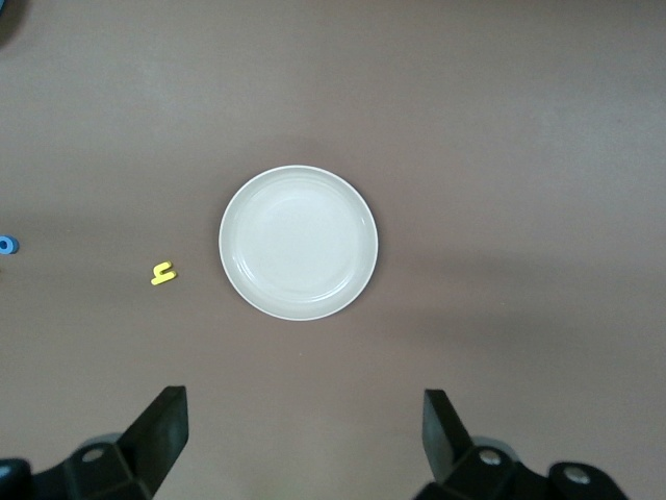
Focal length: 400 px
The approach-axis offset between the TCP and the beige plate at pixel x=299, y=241 is 36.5 centimetres.
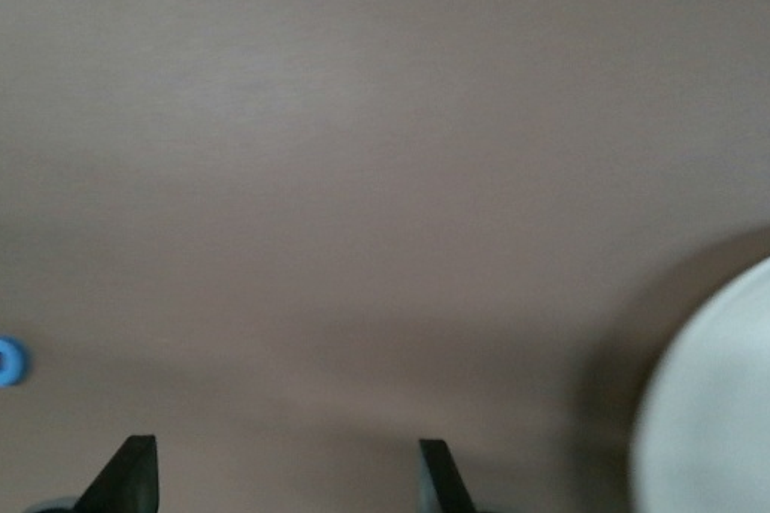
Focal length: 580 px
The approach-axis offset between the TCP and the beige plate at pixel x=730, y=445 is 7.4 centimetres.
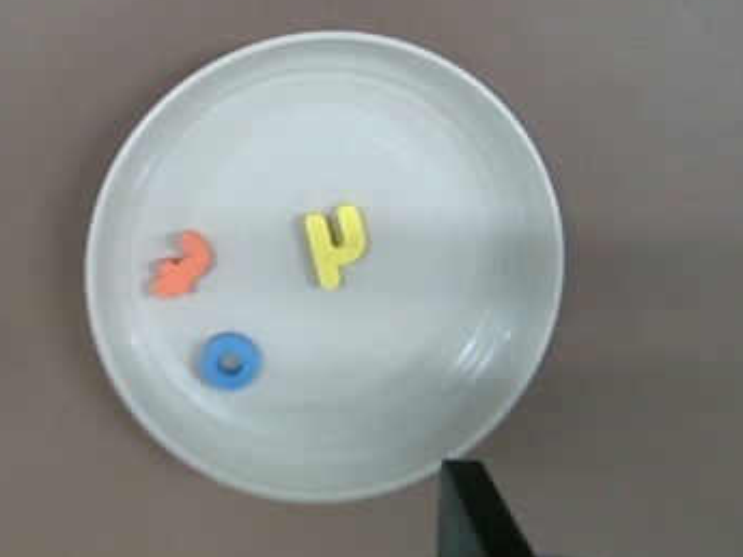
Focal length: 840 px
The approach-axis offset between the TCP and the beige plate at pixel x=509, y=173 is 19.1 centimetres.
